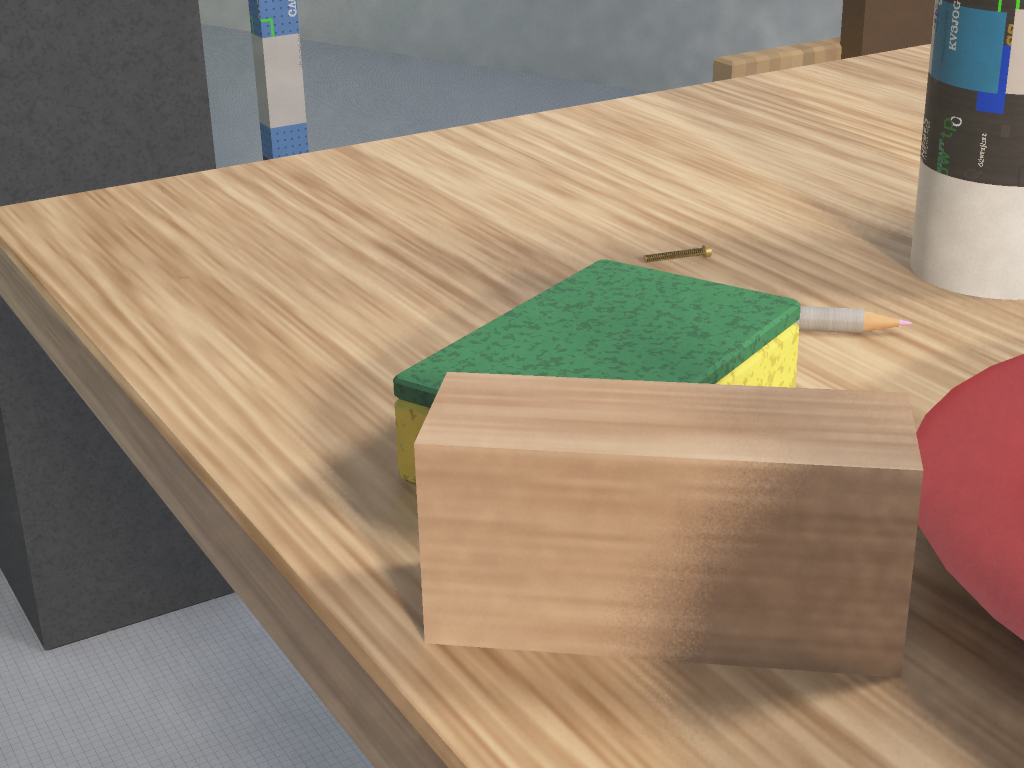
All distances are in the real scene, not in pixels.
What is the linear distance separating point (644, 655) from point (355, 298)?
0.764ft

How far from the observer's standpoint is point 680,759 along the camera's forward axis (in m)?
0.299

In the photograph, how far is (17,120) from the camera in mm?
1293

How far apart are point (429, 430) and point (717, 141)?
1.348 feet

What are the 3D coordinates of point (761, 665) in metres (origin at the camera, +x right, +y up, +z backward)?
(0.054, -0.061, -0.326)

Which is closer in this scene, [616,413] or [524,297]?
[616,413]

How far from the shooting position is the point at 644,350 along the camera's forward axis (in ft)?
1.327

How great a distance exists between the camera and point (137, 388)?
463 millimetres

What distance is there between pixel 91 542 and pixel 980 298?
3.710ft

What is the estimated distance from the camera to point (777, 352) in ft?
1.400

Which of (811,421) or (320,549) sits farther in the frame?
(320,549)

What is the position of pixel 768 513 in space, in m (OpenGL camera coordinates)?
(0.053, -0.027, -0.310)

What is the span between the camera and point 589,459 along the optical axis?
31.1 cm

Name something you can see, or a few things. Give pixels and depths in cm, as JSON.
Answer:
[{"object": "bolt", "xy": [679, 254], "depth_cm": 55.3}]

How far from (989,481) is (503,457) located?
0.133 m

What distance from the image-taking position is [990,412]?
400 mm

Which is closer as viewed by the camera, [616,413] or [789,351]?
[616,413]

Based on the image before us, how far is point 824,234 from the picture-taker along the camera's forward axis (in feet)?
1.896
